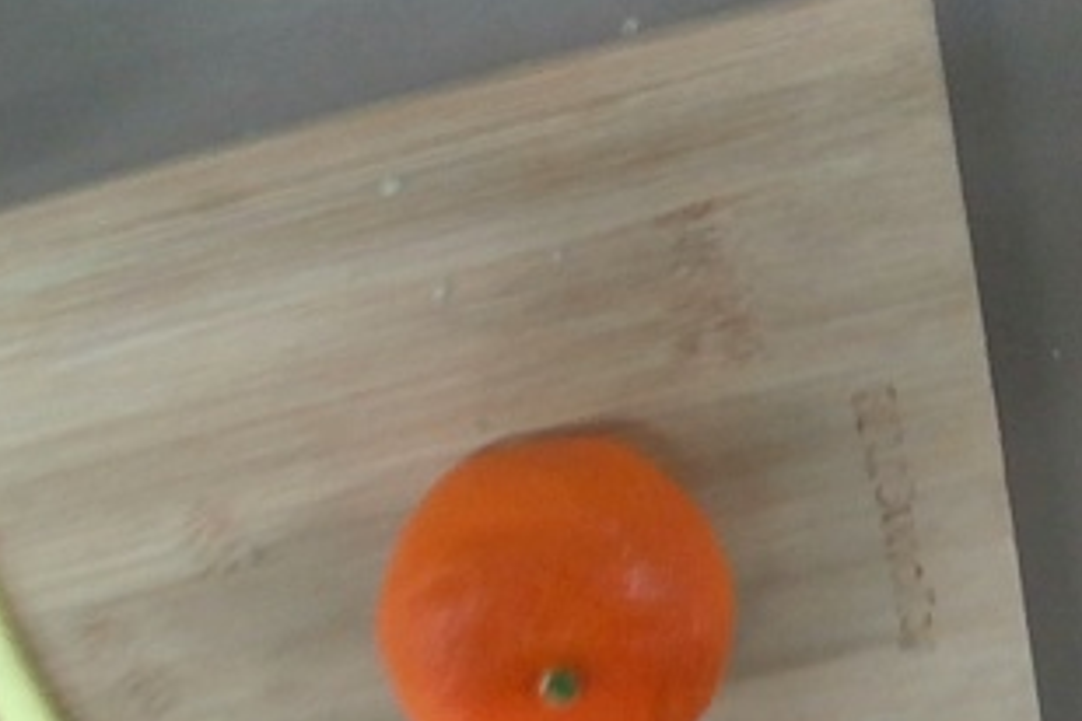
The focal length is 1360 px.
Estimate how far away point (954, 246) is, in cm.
28.9
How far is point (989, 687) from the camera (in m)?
0.33
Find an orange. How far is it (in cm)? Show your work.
Position in the image: (555, 593)
Opposite edges: (379, 610), (733, 610)
Apparent size = 733 - 379 = 354 px
Physical size ~ 7.1 cm
Distance from the camera = focal length * physical size / apparent size = 1360 * 7.1 / 354 = 27.3 cm
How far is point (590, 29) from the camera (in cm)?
28.3
